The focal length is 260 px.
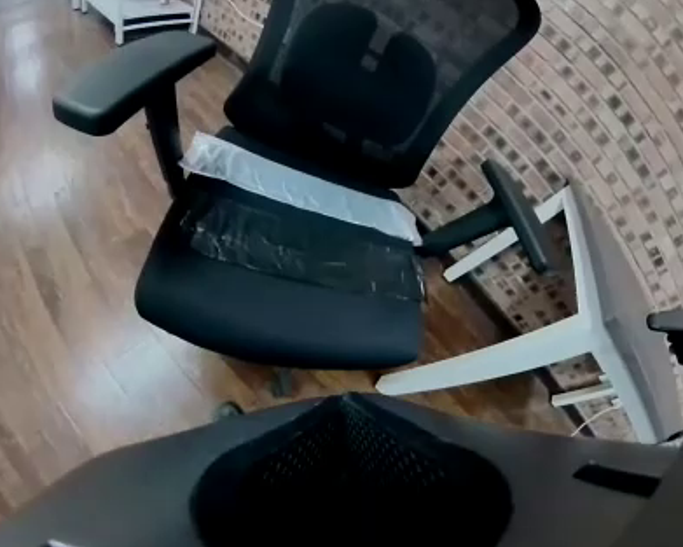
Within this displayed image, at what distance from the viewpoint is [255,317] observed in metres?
0.356

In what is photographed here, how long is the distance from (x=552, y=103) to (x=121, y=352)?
1541 mm

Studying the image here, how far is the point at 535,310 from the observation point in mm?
1121

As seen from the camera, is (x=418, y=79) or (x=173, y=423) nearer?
(x=418, y=79)

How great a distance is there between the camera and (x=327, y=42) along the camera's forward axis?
0.379 m

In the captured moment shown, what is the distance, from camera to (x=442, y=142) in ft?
3.216

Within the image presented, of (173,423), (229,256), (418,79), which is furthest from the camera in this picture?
(173,423)

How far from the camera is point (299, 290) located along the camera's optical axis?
15.89 inches

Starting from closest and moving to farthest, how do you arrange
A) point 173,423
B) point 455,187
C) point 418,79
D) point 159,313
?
point 159,313 → point 418,79 → point 173,423 → point 455,187

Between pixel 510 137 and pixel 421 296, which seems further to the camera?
pixel 510 137

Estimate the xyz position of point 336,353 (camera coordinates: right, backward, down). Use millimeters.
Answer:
(-8, -400, 125)

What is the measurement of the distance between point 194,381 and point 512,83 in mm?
1387

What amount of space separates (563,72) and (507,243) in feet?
2.258

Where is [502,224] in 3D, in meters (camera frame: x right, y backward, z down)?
(0.276, -0.404, -0.081)

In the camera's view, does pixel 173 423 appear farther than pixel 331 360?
Yes

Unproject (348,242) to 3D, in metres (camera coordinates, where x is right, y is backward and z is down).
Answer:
(0.013, -0.496, -0.060)

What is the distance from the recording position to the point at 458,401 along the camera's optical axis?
0.974 meters

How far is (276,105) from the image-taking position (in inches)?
18.36

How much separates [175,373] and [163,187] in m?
0.634

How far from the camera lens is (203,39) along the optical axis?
9.75 inches

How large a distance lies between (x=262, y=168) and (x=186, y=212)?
18.4 centimetres

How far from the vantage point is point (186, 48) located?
8.84 inches

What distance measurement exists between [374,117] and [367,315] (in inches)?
15.86
